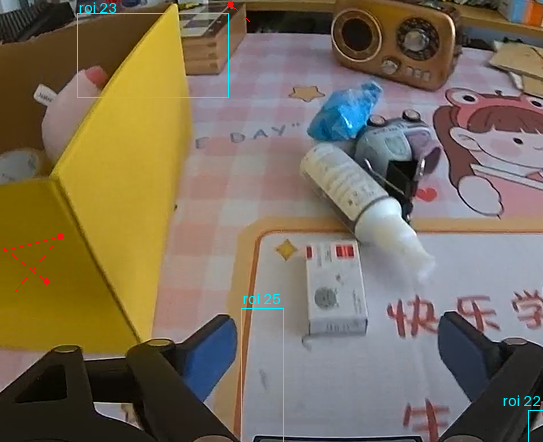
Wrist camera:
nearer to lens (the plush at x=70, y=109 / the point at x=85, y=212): the point at x=85, y=212
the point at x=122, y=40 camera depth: 295 mm
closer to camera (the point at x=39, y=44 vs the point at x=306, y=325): the point at x=306, y=325
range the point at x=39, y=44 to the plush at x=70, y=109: 85 mm
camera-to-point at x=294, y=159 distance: 331 mm
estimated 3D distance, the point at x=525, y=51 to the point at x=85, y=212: 586 mm
